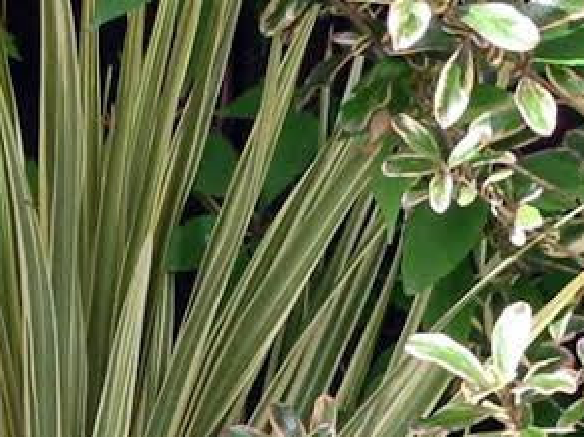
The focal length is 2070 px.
Query: Checking: how far is the green leaf seen at x=440, y=242 from my camera right now? In feet, please.
Result: around 4.8 feet
